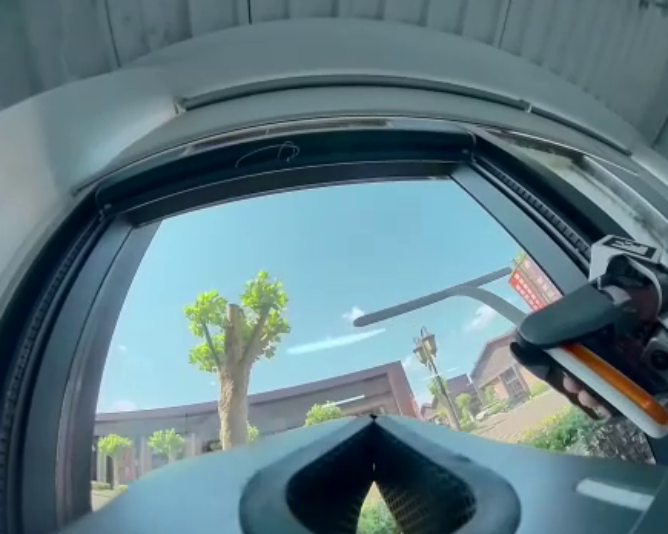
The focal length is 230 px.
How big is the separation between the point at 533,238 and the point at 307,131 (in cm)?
42.8

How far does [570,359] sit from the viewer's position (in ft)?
0.334

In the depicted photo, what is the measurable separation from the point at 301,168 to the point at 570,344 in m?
0.438

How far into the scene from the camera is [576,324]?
0.102m

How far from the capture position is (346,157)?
1.358 ft

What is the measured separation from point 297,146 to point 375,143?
14.4 centimetres

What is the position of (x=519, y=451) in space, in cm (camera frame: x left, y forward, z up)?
(-5.9, 4.5, -5.9)

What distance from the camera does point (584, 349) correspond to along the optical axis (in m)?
0.098

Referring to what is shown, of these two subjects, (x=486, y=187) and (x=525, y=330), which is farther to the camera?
(x=486, y=187)

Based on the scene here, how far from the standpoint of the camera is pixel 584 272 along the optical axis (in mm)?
217

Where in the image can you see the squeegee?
(436, 295)

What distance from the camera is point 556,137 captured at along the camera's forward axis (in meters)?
0.400

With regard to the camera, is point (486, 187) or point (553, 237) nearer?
point (553, 237)

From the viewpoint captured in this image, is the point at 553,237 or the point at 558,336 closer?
the point at 558,336

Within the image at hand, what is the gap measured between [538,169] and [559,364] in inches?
15.54

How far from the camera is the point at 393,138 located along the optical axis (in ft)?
1.395

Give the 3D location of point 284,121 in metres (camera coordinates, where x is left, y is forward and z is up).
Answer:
(0.082, 0.352, 0.232)

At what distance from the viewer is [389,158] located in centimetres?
42.5
